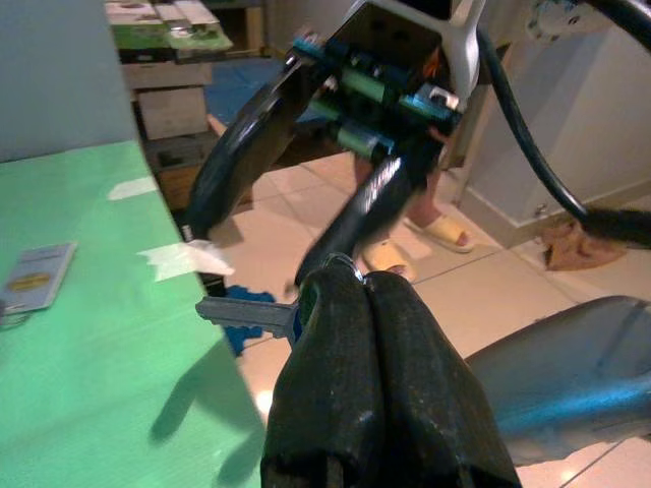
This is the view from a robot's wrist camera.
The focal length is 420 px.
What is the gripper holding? A small key-like object
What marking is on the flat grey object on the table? It has a yellowish oval marking on it.
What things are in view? A green-covered table, a small grey card-like object, black robot grippers, a key-like object, stacked boxes, a person's feet in yellow slippers and a tiled floor.
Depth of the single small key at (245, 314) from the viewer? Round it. 14 centimetres
